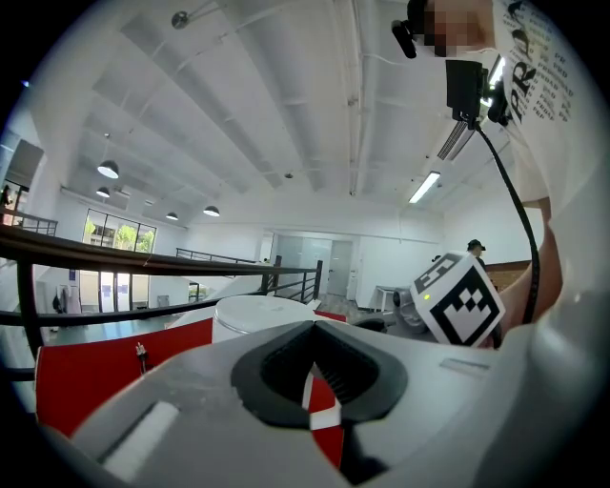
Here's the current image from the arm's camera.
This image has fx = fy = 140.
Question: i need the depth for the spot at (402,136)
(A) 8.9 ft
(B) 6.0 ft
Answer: B

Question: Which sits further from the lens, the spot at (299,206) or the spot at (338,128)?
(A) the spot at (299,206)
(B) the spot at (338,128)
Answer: A

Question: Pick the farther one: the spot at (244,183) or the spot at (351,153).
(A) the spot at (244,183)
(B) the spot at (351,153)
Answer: A

